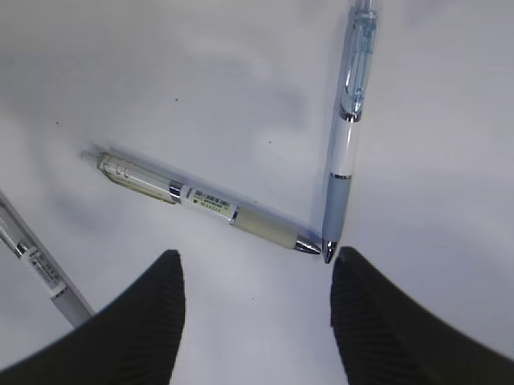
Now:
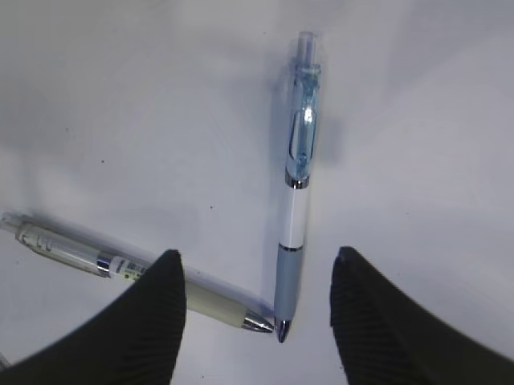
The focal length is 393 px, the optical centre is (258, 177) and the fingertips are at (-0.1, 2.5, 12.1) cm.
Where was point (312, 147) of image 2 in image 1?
[366, 85]
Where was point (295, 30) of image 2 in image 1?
out of view
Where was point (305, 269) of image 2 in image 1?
[351, 198]
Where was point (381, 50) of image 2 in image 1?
out of view
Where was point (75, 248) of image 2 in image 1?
[149, 176]
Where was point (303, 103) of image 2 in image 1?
[361, 43]
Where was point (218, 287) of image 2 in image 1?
[271, 215]
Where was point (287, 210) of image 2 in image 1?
[339, 142]
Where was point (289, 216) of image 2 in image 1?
[341, 147]
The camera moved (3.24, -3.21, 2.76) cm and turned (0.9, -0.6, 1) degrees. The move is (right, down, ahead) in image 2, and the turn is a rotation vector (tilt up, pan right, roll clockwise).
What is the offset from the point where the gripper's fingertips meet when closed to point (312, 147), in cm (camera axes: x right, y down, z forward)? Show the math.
In image 1: (366, 85)
Lens distortion: small
With the camera's turn undone = (366, 85) rotated by (-0.9, 0.6, -1) degrees = (368, 89)
Shift in y = 89 - 147 = -58 px
Pixels from centre = 89 - 177 = -88 px
Depth = (focal length · move down - pixels from centre · move ahead) / shift = (393 · (-3.21) - (-88) · 2.76) / (-58) = (-1261.53 - (-242.88)) / (-58) = -1018.65 / (-58) = 17.6 cm
Right of the camera = (x - centre x) · depth / focal length = (312 - 258) · 17.6 / 393 = 2.4 cm
Down from the camera = (y - centre y) · depth / focal length = (147 - 177) · 17.6 / 393 = -1.3 cm
Offset = (right, down, depth) - fingertips = (2.4, -1.3, 17.6) - (-0.1, 2.5, 12.1) = (2.5, -3.8, 5.5) cm
Is that point where the fingertips would close? no
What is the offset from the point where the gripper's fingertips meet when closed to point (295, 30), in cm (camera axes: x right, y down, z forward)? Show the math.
In image 1: out of view, so can't triangulate
Estimated depth ≈ 16.8 cm
Right of the camera = (x - centre x) · depth / focal length = (295 - 258) · 16.8 / 393 = 1.6 cm
Down from the camera = (y - centre y) · depth / focal length = (30 - 177) · 16.8 / 393 = -6.3 cm
Offset = (right, down, depth) - fingertips = (1.6, -6.3, 16.8) - (-0.1, 2.5, 12.1) = (1.7, -8.8, 4.7) cm
Is that point where the fingertips would close? no
